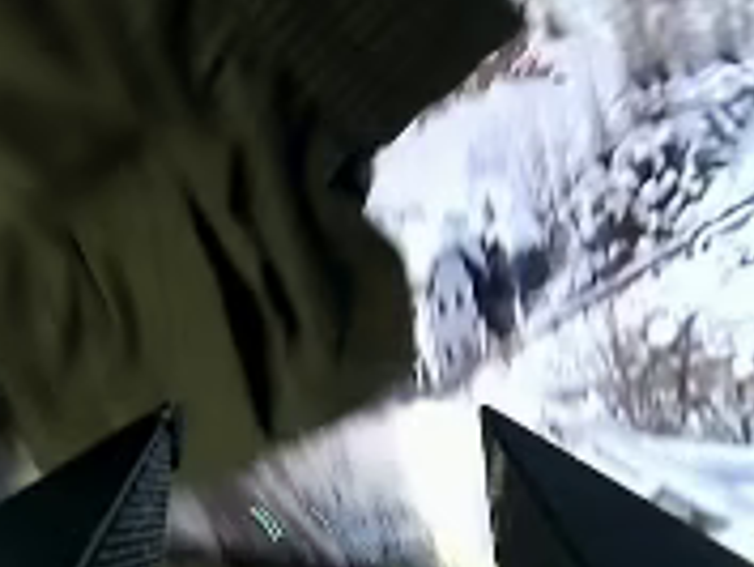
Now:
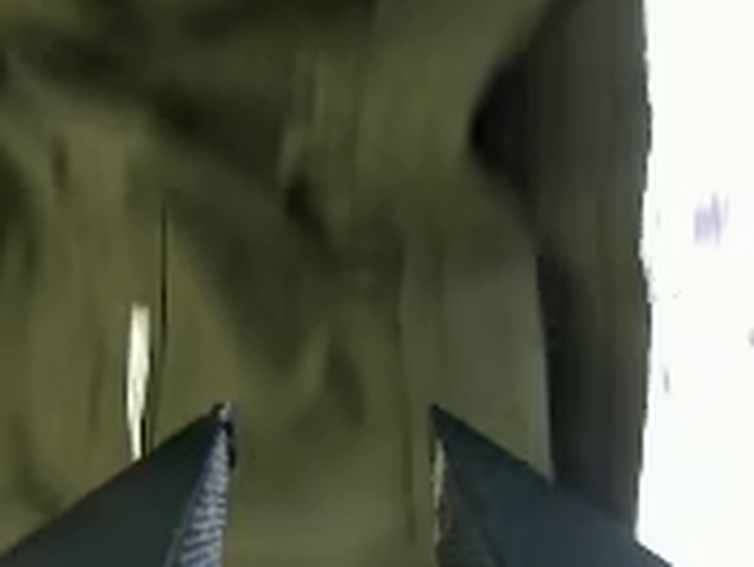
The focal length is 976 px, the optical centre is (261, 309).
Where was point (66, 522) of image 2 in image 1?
on the gripper
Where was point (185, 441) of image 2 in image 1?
on the gripper
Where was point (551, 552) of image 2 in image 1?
on the gripper
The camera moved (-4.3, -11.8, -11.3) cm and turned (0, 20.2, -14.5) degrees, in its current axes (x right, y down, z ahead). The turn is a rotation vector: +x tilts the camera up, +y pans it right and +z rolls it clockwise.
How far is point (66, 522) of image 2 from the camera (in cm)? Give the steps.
Match in image 1: it moves with the camera, so can't triangulate
Depth ≈ 12.4 cm
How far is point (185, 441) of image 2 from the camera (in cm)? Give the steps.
Match in image 1: it moves with the camera, so can't triangulate
Depth ≈ 15.4 cm
